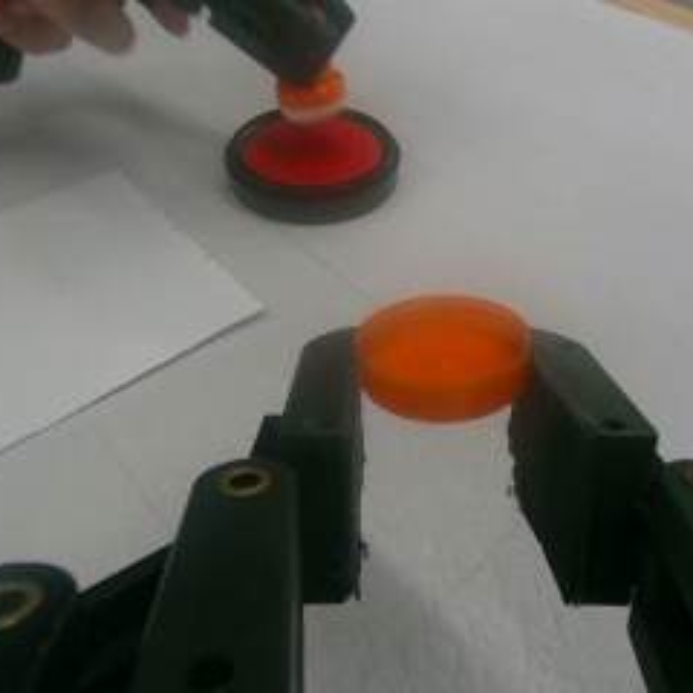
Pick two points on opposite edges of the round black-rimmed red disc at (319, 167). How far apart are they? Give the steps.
Real span ≈ 6.4 cm
Edges: (229, 167), (397, 167)
Span in the image = 397 - 229 = 168 px
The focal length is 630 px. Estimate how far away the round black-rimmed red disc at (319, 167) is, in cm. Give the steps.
Depth = focal length * real span / span in the image = 630 * 6.4 / 168 = 24.0 cm
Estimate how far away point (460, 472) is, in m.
0.165
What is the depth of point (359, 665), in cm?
13.3
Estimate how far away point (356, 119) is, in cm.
26.3
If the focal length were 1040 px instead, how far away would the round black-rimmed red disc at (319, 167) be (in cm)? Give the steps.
Depth = focal length * real span / span in the image = 1040 * 6.4 / 168 = 39.6 cm
